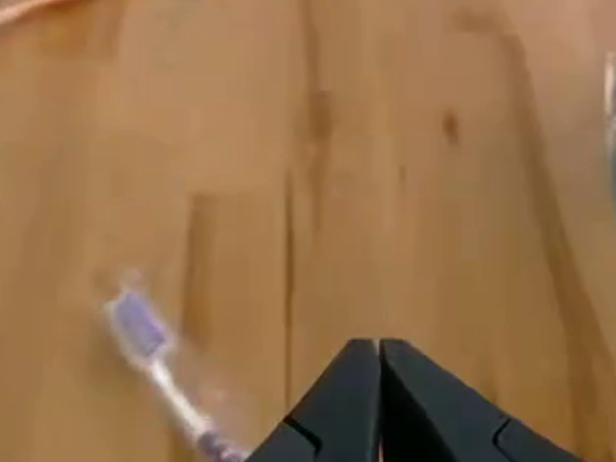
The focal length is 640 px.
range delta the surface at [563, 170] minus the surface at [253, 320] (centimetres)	5
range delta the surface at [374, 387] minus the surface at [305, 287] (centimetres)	-19
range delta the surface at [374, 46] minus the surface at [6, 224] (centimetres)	7
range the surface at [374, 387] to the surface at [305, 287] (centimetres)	19
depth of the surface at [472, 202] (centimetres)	30
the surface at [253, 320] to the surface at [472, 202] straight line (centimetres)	12
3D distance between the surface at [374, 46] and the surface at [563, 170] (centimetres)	12
